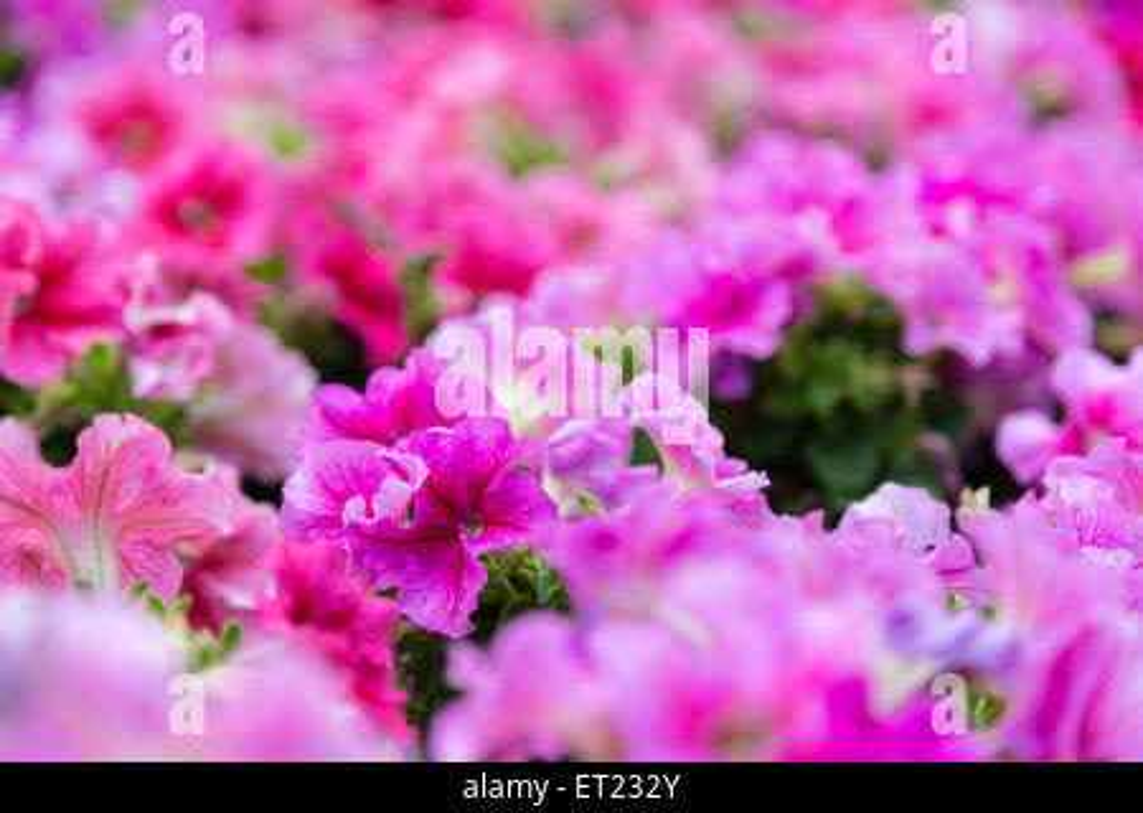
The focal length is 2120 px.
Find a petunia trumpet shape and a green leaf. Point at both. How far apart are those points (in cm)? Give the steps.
Petunia trumpet shape: pixel (453, 522), depth ≈ 59.2 cm
Green leaf: pixel (844, 461), depth ≈ 79.0 cm
Offset in the image plane ≈ 13.5 cm
Depth offset = 79.0 − 59.2 = 19.8 cm
Distance = √(offset in the image plane² + depth offset²) = √(13.5² + 19.8²) = 24.0 cm
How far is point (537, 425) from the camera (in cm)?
62.5
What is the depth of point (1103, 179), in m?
0.88
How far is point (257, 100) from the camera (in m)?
1.07
